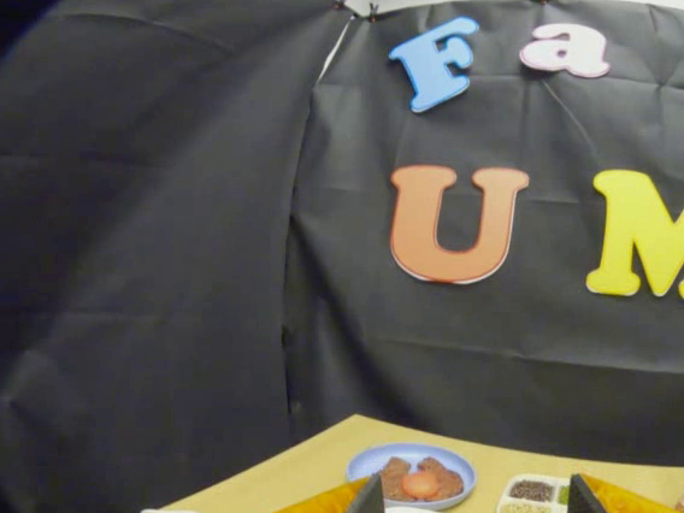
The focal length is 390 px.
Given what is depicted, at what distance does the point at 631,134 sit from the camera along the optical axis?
0.676 meters

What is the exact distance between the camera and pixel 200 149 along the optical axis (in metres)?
0.839

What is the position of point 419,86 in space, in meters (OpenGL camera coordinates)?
(0.166, 0.551, -0.981)

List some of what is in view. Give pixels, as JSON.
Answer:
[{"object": "white cable", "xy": [172, 512]}]

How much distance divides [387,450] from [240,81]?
1021mm

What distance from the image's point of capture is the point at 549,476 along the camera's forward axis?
46.5cm

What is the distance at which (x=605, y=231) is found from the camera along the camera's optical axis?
68.9 centimetres

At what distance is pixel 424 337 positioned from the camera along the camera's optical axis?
2.801 feet

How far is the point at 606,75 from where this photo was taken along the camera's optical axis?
2.382 ft

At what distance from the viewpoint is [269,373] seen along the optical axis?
94.8cm

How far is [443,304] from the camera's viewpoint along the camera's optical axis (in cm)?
84.8

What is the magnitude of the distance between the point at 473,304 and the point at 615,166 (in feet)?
1.622

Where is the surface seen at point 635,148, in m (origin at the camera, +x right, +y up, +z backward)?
(0.625, 0.319, -0.669)

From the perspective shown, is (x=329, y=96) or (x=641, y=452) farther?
(x=329, y=96)

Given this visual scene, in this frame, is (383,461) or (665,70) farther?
(665,70)

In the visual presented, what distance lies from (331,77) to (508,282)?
85.4 centimetres

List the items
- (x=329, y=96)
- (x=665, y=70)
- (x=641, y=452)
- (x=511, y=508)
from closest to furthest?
(x=511, y=508) < (x=641, y=452) < (x=665, y=70) < (x=329, y=96)

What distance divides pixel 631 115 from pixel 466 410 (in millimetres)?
910
